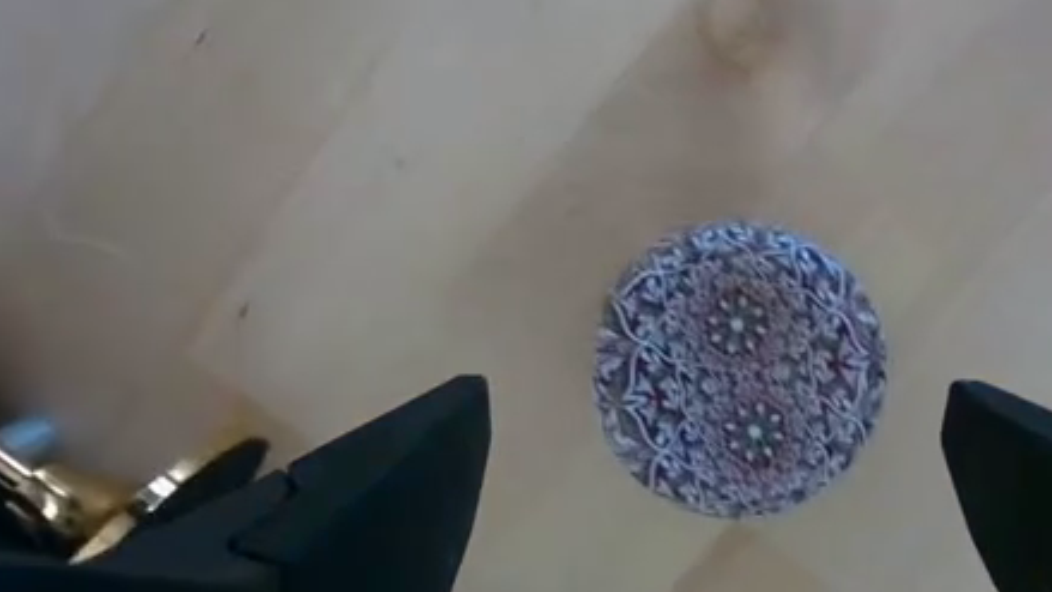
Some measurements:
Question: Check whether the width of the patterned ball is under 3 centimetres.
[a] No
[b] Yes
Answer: [a]

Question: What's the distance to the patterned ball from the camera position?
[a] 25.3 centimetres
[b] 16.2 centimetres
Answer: [b]

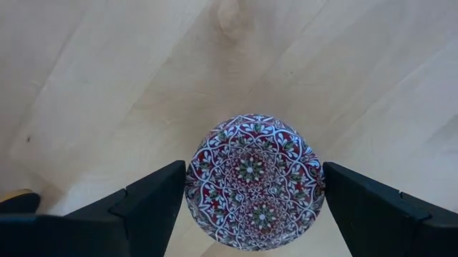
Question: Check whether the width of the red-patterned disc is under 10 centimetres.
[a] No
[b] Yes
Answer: [b]

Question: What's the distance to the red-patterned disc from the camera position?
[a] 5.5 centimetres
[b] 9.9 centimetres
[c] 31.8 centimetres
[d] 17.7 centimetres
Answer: [b]

